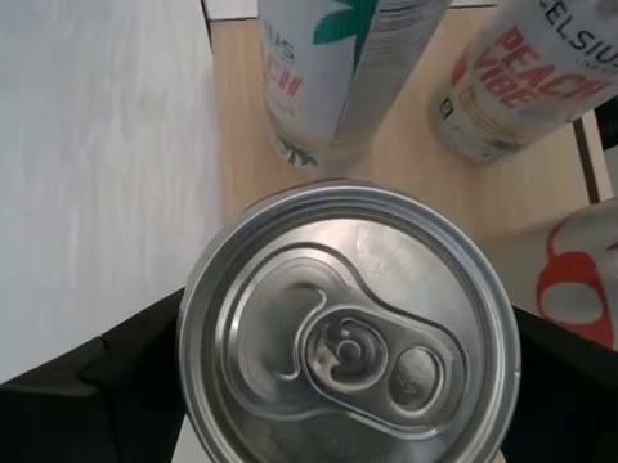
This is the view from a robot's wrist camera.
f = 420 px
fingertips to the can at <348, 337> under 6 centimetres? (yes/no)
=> Yes
